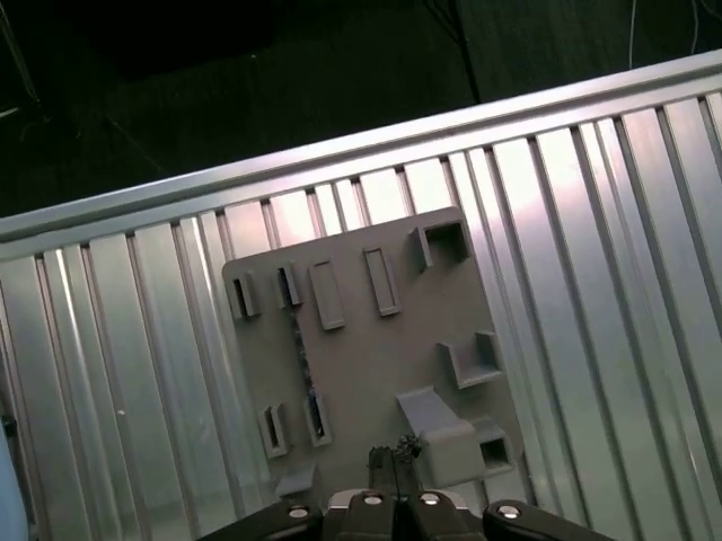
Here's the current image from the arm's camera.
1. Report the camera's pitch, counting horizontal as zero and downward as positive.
86°
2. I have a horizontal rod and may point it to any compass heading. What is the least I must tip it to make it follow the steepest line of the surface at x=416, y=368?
0°
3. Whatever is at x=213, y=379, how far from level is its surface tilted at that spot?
0°
